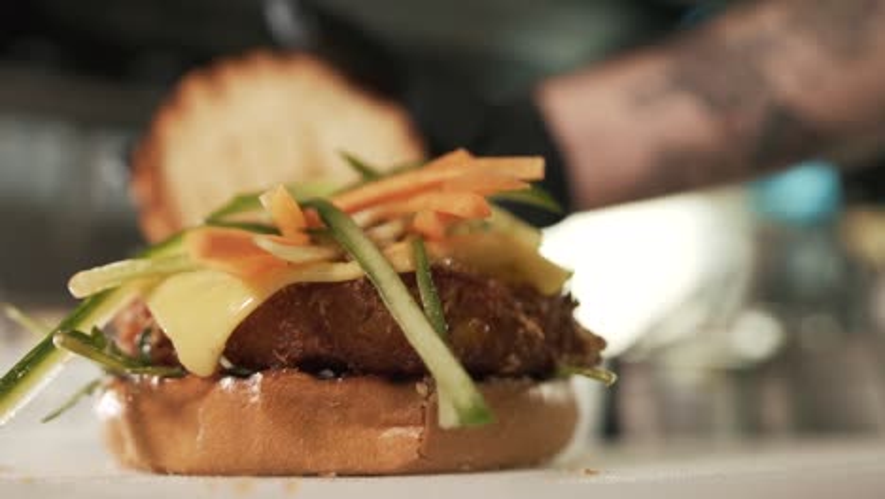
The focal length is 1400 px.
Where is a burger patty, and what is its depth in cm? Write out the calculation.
Pixel: (381, 343)
Opposite edges: (120, 331), (600, 339)
Apparent size = √((600 - 120)² + (339 - 331)²) = 480 px
Actual size ≈ 10.6 cm
Distance = focal length · actual size / apparent size = 1400 · 10.6 / 480 = 30.9 cm
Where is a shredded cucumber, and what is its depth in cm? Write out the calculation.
Pixel: (411, 324)
Opposite edges: (320, 199), (479, 424)
Apparent size = √((479 - 320)² + (424 - 199)²) = 276 px
Actual size ≈ 5.2 cm
Distance = focal length · actual size / apparent size = 1400 · 5.2 / 276 = 26.4 cm
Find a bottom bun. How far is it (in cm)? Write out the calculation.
Pixel: (326, 424)
Opposite edges: (106, 424), (575, 424)
Apparent size = 575 - 106 = 469 px
Actual size ≈ 10.1 cm
Distance = focal length · actual size / apparent size = 1400 · 10.1 / 469 = 30.1 cm
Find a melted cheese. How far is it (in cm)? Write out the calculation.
Pixel: (235, 297)
Opposite edges: (156, 316), (564, 271)
Apparent size = √((564 - 156)² + (316 - 271)²) = 410 px
Actual size ≈ 8.7 cm
Distance = focal length · actual size / apparent size = 1400 · 8.7 / 410 = 29.7 cm
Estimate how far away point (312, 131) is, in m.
0.506
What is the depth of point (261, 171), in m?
0.511
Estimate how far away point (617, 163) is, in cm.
55.7
